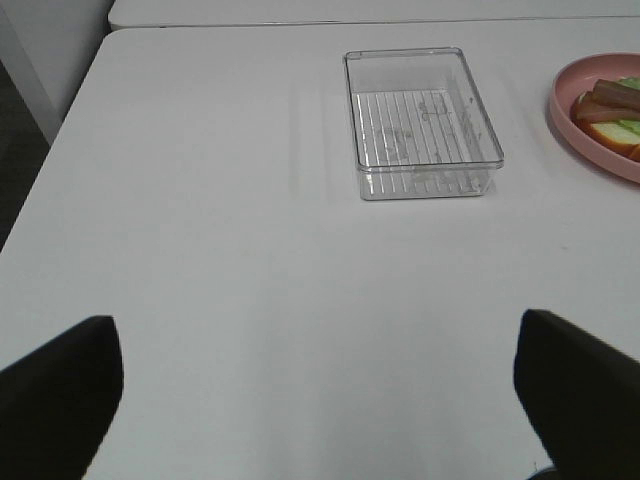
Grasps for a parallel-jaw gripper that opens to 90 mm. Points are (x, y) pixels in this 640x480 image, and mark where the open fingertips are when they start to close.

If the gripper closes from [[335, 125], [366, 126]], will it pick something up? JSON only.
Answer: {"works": true}

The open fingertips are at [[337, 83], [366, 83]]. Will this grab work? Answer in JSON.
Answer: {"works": false, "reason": "off_balance"}

